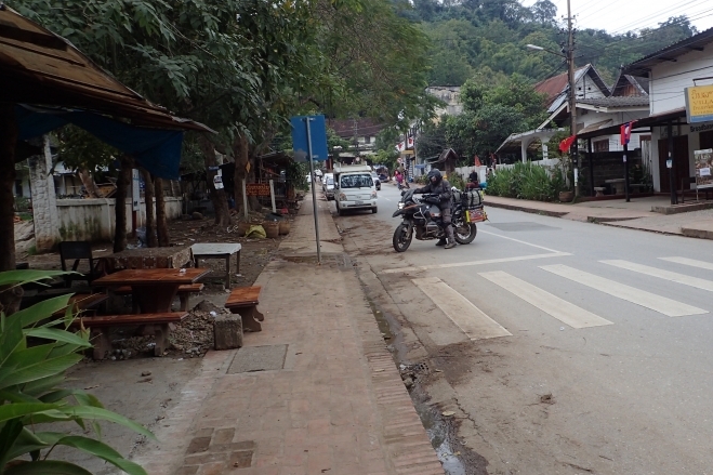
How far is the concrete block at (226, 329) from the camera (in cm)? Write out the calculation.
Opposite edges: (228, 313), (228, 349)
Actual span ≈ 36.3 cm
Span in the image = 349 − 313 = 36 px
Focal length ≈ 640 px
Depth = focal length × actual span ÷ span in the image = 640 × 36.3 ÷ 36 = 645.3 cm
